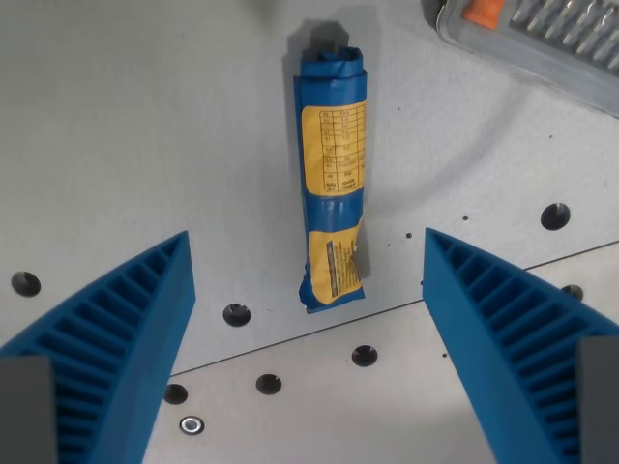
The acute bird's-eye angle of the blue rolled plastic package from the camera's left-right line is 88 deg.
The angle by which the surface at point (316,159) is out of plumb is 60 deg.
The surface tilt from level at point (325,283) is 10 deg.
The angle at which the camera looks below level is 65 deg.
